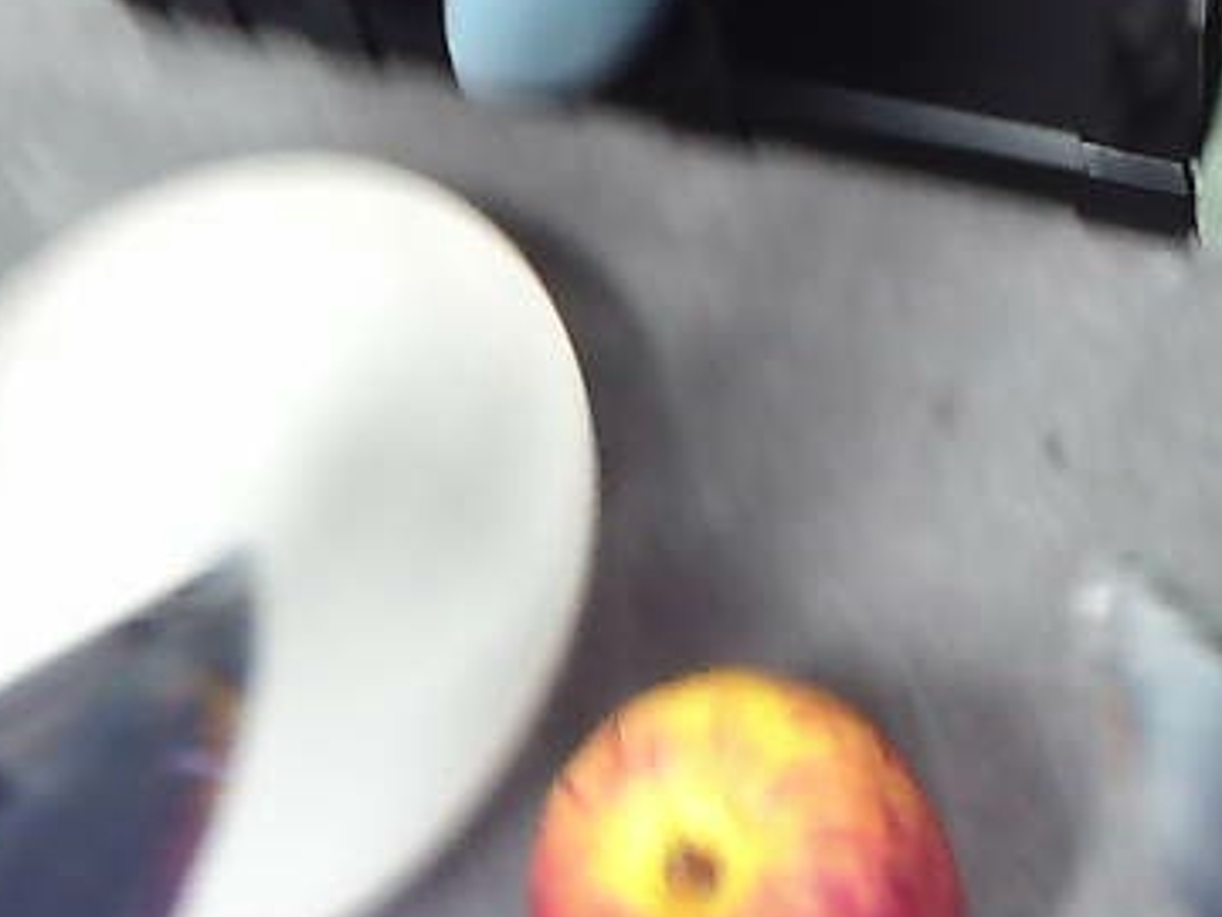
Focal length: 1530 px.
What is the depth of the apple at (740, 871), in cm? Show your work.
Real size ≈ 7.1 cm
Edge pixels: (538, 831), (961, 916)
Size in pixels = √((961 - 538)² + (916 - 831)²) = 431 px
Distance = focal length · real size / size in pixels = 1530 · 7.1 / 431 = 25.2 cm
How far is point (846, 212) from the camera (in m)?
0.37
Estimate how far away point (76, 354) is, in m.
0.41
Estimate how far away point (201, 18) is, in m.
0.46
